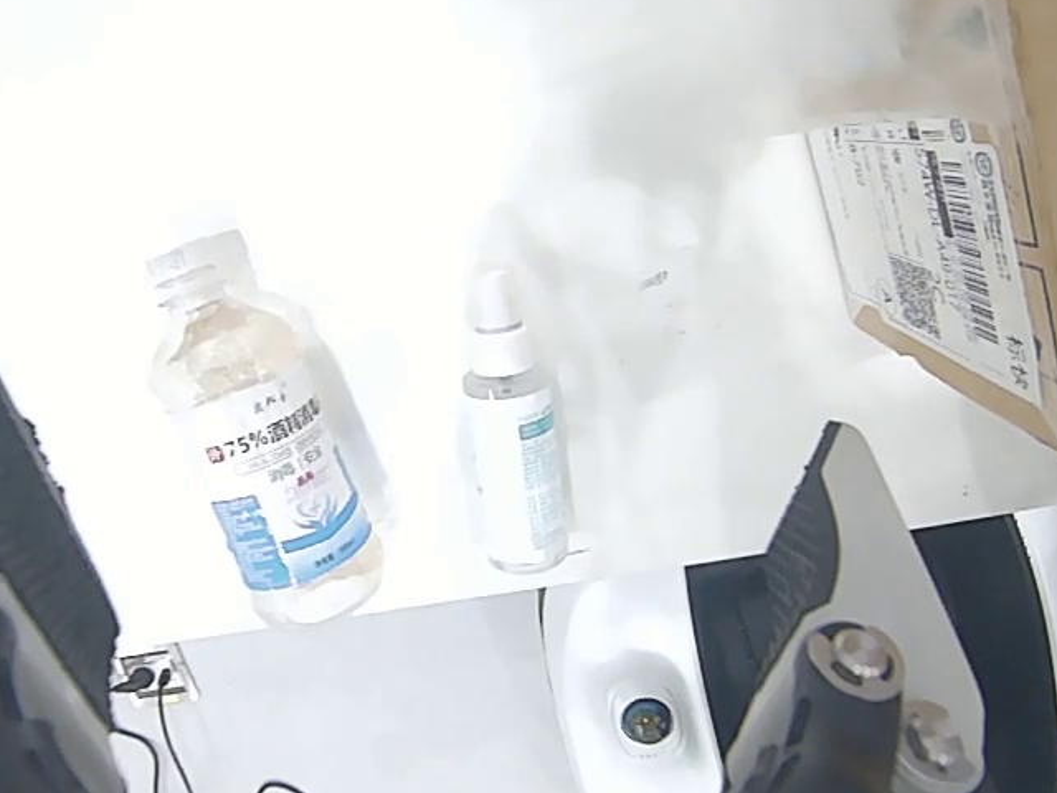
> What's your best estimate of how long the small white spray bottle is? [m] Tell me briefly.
I'd put the small white spray bottle at 0.138 meters.
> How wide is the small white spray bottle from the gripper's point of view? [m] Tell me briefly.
About 0.039 meters, judging by the image.
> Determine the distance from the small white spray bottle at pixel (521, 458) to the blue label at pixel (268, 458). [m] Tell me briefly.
roughly 0.110 meters
